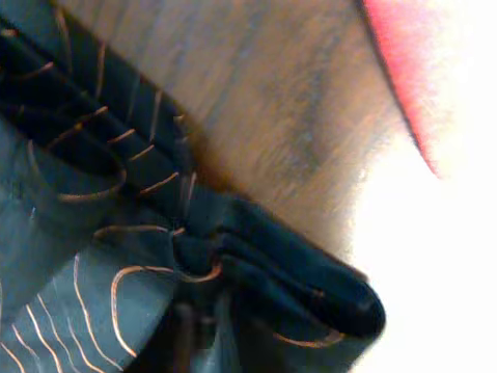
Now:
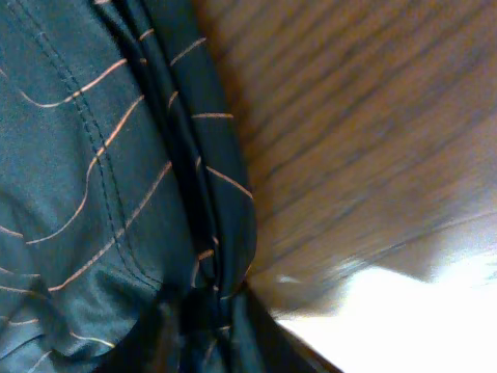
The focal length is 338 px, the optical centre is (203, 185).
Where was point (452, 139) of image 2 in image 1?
out of view
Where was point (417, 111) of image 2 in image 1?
out of view
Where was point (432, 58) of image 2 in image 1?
out of view
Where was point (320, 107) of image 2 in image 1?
out of view
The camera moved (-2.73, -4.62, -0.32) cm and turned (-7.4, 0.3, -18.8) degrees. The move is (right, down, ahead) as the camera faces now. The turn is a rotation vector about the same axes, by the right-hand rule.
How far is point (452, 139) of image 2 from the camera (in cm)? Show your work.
Match in image 1: out of view, so can't triangulate
Depth ~ 6.5 cm
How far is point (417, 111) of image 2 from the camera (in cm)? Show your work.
Match in image 1: out of view, so can't triangulate
Depth ~ 6.6 cm
